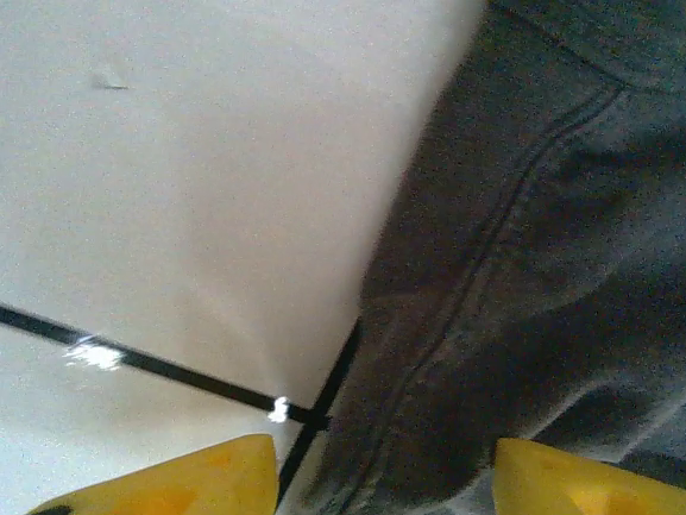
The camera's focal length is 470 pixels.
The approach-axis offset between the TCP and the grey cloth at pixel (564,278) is 27 millimetres.
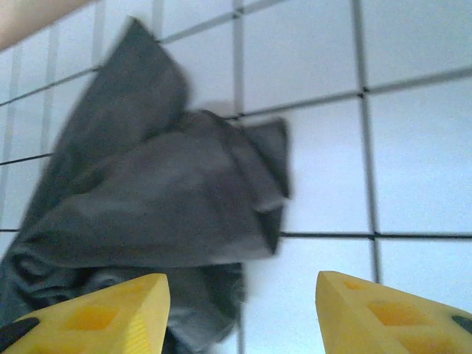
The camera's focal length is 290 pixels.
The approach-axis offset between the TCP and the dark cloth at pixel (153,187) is 135 millimetres.
